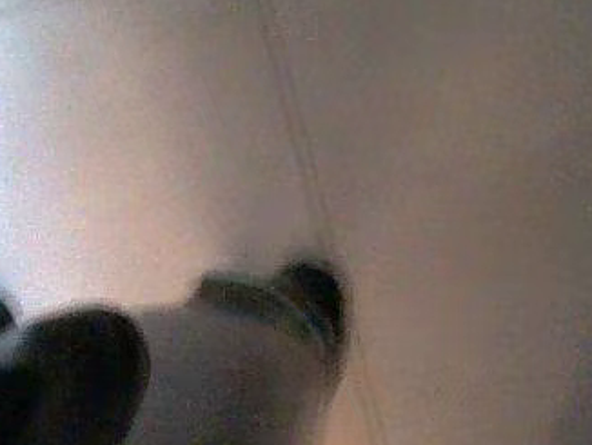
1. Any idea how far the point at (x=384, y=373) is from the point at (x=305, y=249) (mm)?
106 mm
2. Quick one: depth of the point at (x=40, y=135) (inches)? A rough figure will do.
21 in
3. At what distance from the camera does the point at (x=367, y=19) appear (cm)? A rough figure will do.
52 cm
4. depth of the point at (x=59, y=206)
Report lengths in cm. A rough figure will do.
54 cm
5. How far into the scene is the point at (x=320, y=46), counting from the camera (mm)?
519 mm
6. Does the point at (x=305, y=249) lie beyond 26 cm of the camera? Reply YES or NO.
YES
